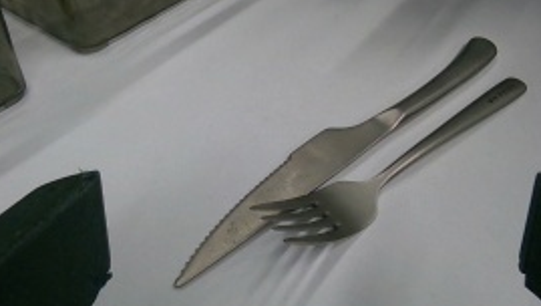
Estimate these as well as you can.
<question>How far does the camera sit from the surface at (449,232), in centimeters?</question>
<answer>17.4</answer>
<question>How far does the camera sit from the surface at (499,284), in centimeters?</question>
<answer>16.0</answer>
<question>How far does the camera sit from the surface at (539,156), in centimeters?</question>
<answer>21.1</answer>
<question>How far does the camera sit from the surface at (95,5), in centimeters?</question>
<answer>20.9</answer>
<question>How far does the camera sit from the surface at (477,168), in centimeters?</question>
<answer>20.0</answer>
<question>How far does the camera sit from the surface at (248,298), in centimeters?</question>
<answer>14.7</answer>
